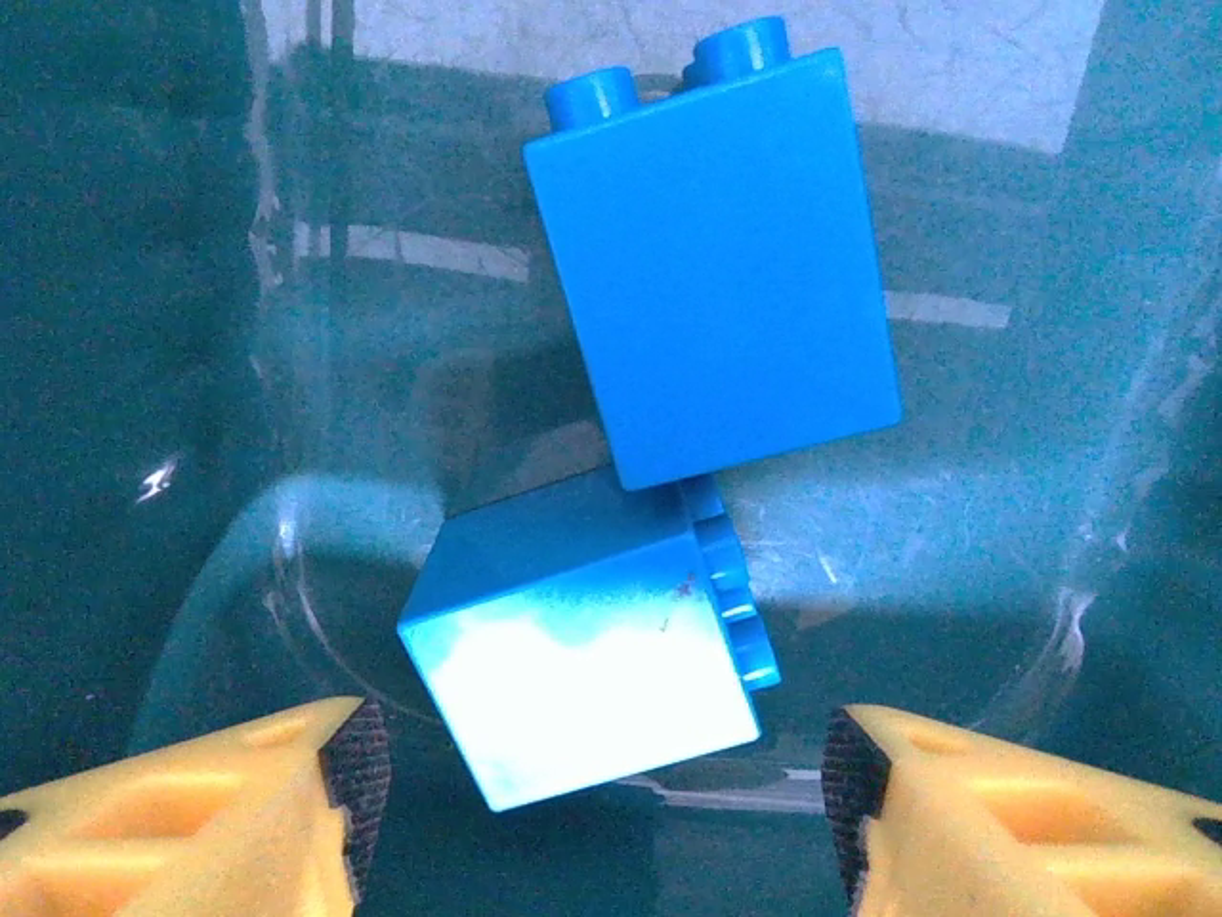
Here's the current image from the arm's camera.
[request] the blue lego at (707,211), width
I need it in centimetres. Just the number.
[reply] 3.2
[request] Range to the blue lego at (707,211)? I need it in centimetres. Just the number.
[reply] 7.6
